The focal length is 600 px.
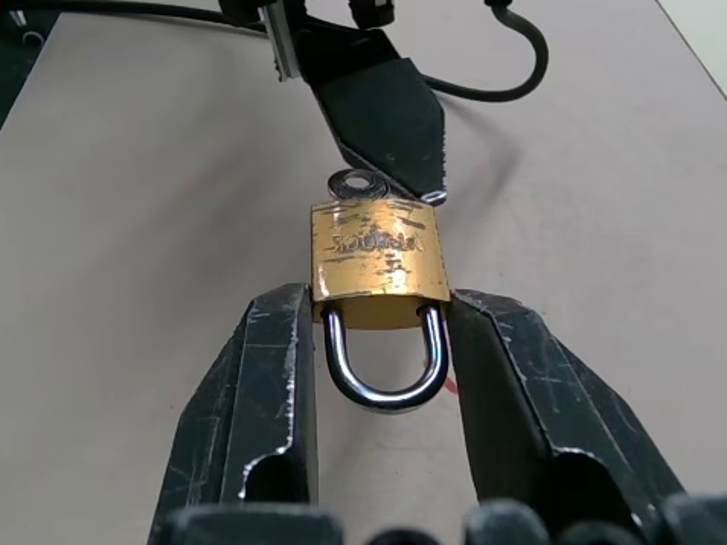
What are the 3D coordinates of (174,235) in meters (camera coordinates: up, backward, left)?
(0.014, -0.222, 0.071)

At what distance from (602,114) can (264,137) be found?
0.675ft

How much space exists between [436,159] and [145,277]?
0.112 meters

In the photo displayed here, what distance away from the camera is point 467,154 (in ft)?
0.971

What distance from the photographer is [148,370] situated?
187 millimetres

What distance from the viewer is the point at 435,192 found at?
0.151 m

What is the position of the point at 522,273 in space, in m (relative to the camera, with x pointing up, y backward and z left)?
(0.000, -0.256, -0.066)

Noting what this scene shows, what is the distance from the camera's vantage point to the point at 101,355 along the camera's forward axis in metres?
0.186

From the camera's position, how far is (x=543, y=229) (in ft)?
0.918

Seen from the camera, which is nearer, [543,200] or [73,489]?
[73,489]

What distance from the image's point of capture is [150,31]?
301 mm

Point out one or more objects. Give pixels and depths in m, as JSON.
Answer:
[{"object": "small silver key", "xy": [358, 181], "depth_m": 0.128}, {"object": "brass padlock", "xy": [378, 268], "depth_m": 0.105}]

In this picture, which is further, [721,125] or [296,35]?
[721,125]

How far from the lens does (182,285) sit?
21.0 cm

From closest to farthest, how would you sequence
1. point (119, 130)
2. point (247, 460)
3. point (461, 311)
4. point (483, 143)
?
point (247, 460)
point (461, 311)
point (119, 130)
point (483, 143)

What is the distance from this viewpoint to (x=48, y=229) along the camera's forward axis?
21.1cm

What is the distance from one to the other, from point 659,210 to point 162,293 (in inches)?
9.73

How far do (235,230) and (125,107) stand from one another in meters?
0.085
